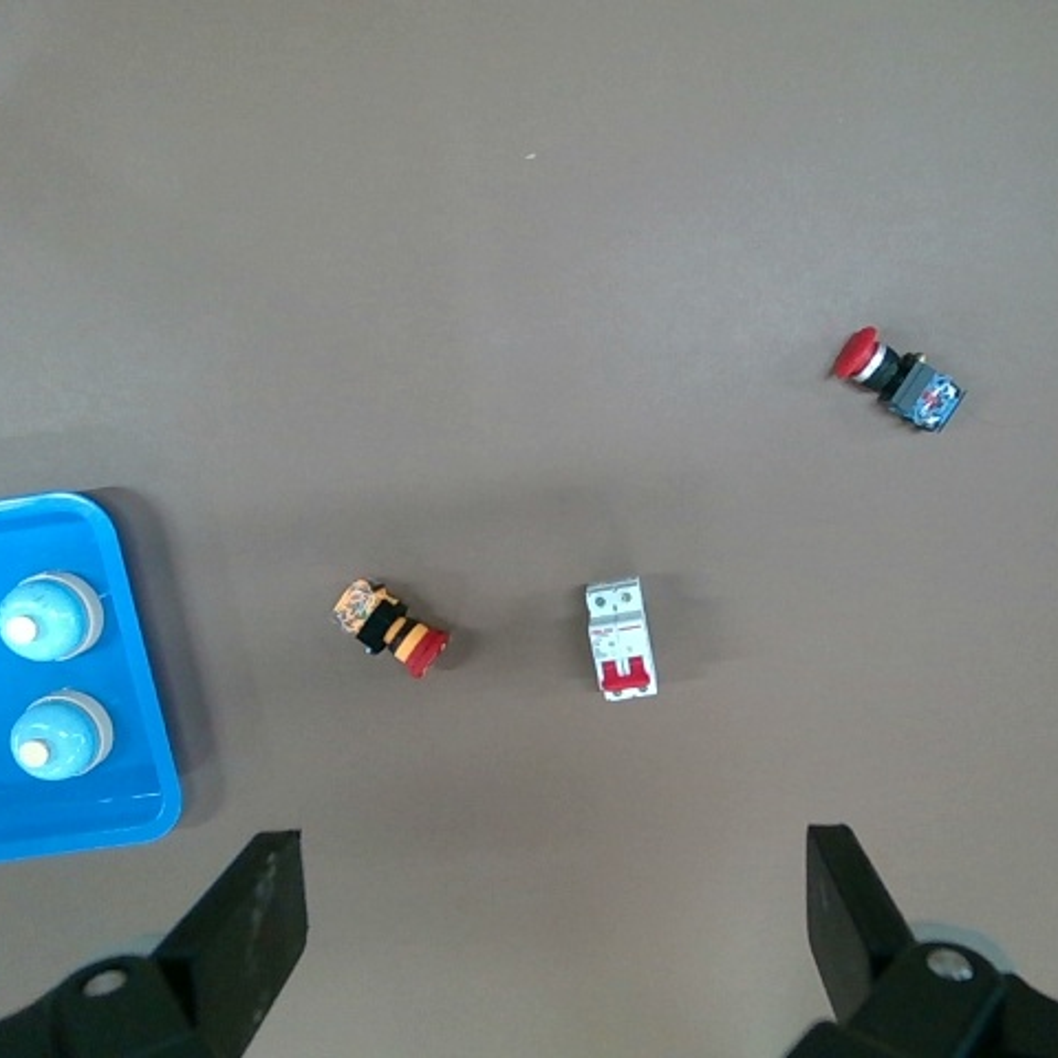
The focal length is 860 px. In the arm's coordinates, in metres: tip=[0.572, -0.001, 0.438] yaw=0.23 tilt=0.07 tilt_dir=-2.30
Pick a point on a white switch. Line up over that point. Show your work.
White switch: pixel (620, 642)
Spot straight below the gripper: (627, 518)
Gap right in the picture: about -0.004 m
Gap up in the picture: about -0.072 m
Picture right, in the arm's axes = (cos(yaw), sin(yaw)) = (cos(0.23), sin(0.23)) = (0.974, 0.228)
Picture up, in the arm's axes = (-sin(yaw), cos(yaw)) = (-0.228, 0.974)
Move = gap right * picture right + gap up * picture up = -0.004 * (0.974, 0.228) + (-0.072) * (-0.228, 0.974) = (0.013, -0.071) m
Goal = tip + move = (0.572, -0.001) + (0.013, -0.071) = (0.585, -0.072) m
Distance to move = sqrt(0.013^2 + (-0.071)^2) = 0.072 m
Lined up already (within 0.02 m)? 0.072 >= 0.02, so no
